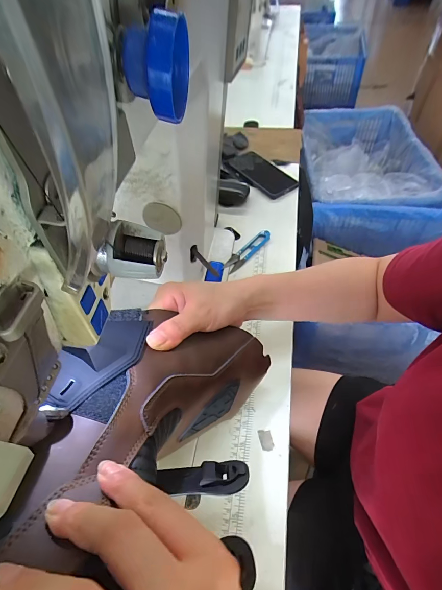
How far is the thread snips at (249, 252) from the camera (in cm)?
54.2
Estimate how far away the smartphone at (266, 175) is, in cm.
67.4
